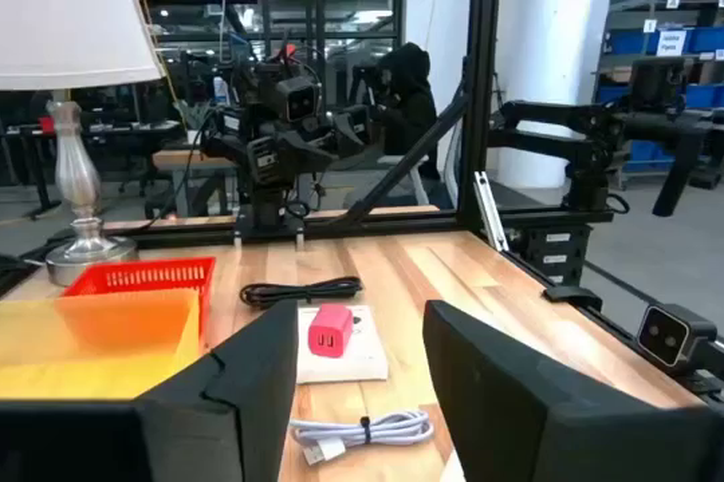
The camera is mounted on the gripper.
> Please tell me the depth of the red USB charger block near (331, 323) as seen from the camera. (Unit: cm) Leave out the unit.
39.2
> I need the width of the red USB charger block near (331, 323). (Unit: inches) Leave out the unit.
1.5
